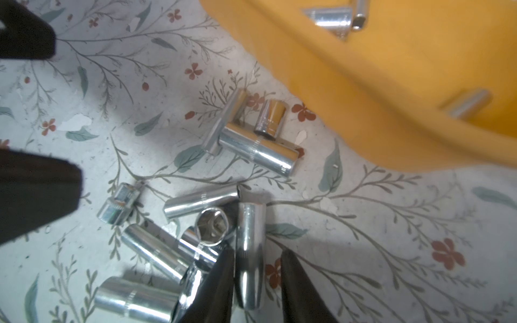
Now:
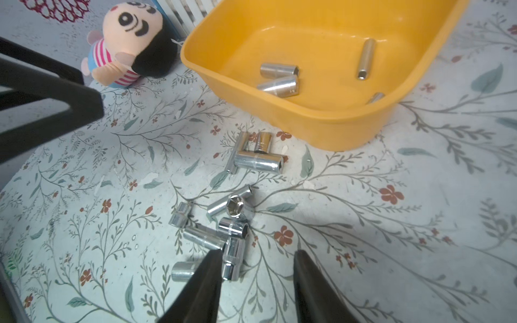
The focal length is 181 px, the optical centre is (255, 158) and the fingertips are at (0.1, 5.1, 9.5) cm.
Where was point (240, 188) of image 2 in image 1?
[222, 183]
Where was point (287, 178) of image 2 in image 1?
[297, 185]
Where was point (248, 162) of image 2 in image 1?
[242, 147]
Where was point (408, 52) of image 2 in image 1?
out of view
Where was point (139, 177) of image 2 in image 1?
[60, 116]
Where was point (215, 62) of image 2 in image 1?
out of view
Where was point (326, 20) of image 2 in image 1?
out of view
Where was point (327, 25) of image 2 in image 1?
out of view
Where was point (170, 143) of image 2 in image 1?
[116, 72]
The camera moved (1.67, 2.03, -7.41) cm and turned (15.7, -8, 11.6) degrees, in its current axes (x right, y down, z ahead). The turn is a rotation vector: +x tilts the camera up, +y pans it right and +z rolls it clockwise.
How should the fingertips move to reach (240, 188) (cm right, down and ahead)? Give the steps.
In image 1: (222, 183)
Lens distortion: small
With the camera's turn undone = (222, 183) rotated by (-15.7, 8, -11.6) degrees = (257, 240)
Parallax in y = 240 - 188 = 52 px
Pixels from centre = 240 - 158 = 82 px
Depth = (focal length · move down - pixels from centre · move ahead) / parallax = (181 · 2.03 - 82 · (-7.41)) / 52 = (367.43 - (-607.62)) / 52 = 975.05 / 52 = 18.8 cm
Right of the camera = (x - centre x) · depth / focal length = (240 - 255) · 18.8 / 181 = -1.6 cm
Down from the camera = (y - centre y) · depth / focal length = (188 - 158) · 18.8 / 181 = 3.1 cm
From the fingertips = (right, down, depth) - fingertips = (-1.6, 3.1, 18.8) - (0.1, 5.1, 9.5) = (-1.7, -2.0, 9.3) cm
Between the fingers? no
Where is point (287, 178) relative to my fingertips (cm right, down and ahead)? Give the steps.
In image 1: (297, 185)
Lens distortion: small
With the camera's turn undone = (297, 185) rotated by (-15.7, 8, -11.6) degrees = (340, 228)
Parallax in x = 340 - 287 = 53 px
Pixels from centre = 340 - 255 = 85 px
Depth = (focal length · move right - pixels from centre · move ahead) / parallax = (181 · 1.67 - 85 · (-7.41)) / 53 = (302.27 - (-629.85)) / 53 = 932.12 / 53 = 17.6 cm
Right of the camera = (x - centre x) · depth / focal length = (287 - 255) · 17.6 / 181 = 3.1 cm
Down from the camera = (y - centre y) · depth / focal length = (178 - 158) · 17.6 / 181 = 1.9 cm
From the fingertips = (right, down, depth) - fingertips = (3.1, 1.9, 17.6) - (0.1, 5.1, 9.5) = (3.0, -3.2, 8.1) cm
Between the fingers? no
